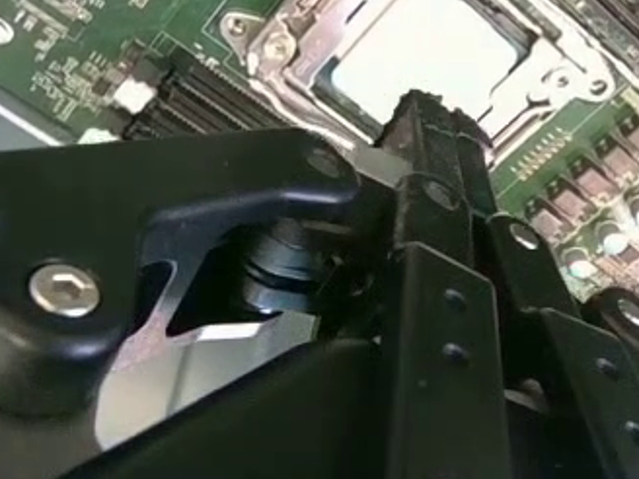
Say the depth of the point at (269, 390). 7.7 cm
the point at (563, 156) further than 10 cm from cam yes
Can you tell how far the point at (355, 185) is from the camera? 11.1 cm
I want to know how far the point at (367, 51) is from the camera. 21.6 cm
